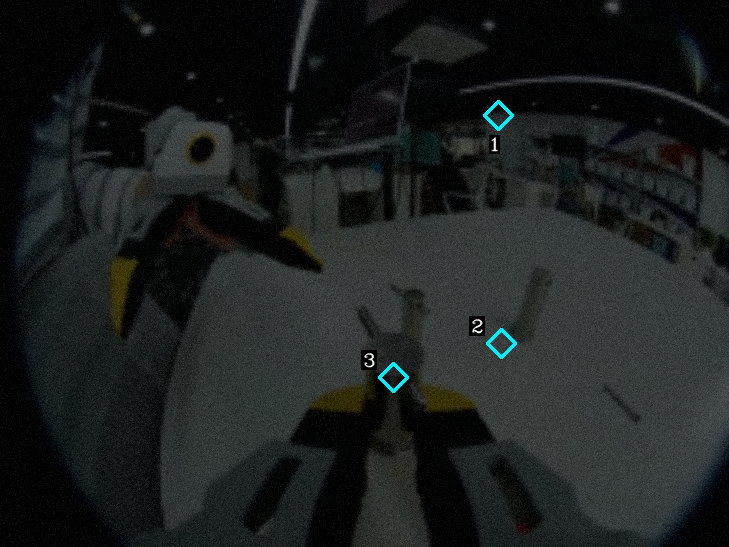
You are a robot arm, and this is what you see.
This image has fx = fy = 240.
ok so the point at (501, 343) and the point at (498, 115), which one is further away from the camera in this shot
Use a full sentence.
Of the point at (501, 343) and the point at (498, 115), the one farther from the camera is the point at (498, 115).
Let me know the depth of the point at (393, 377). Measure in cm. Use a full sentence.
Seen from the camera, the point at (393, 377) lies at a depth of 6.7 centimeters.
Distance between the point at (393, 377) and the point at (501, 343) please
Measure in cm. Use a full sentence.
The segment joining the point at (393, 377) and the point at (501, 343) has a length of 15.4 centimeters.
